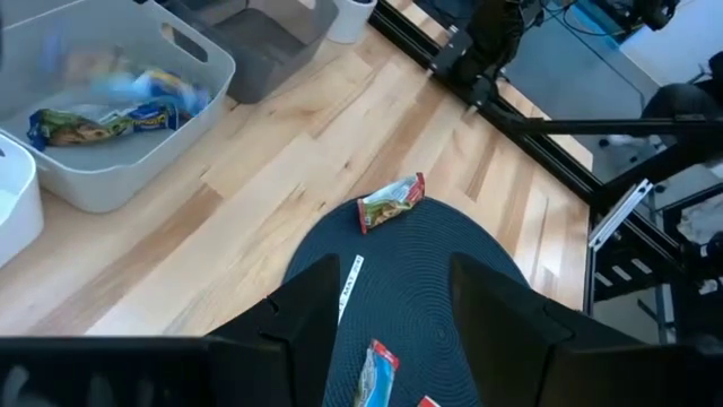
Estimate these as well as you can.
- Find the distance between pixel (617, 148) and the camera. Use a full sentence.
- The range from the camera to pixel (617, 148) is 2938 millimetres.
- What's the straight distance from pixel (167, 77) over to pixel (81, 315)? Use a full sentence.
- The direct distance between pixel (167, 77) and pixel (81, 315) works out to 257 millimetres.
- How far off is pixel (81, 315) from whoever took this picture? Use a full sentence.
- In camera coordinates, pixel (81, 315) has a depth of 286 millimetres.
- Which is the more faraway one, pixel (167, 77) or pixel (244, 23)? Use a full sentence.
- Of pixel (167, 77) and pixel (244, 23), the one with the larger depth is pixel (244, 23).
- how about pixel (706, 37), is it farther than 2000 millimetres from the camera
Reply YES or NO.
- YES.
- What depth does the camera see pixel (323, 345) at? Use a full sentence.
- The camera is separated from pixel (323, 345) by 81 millimetres.
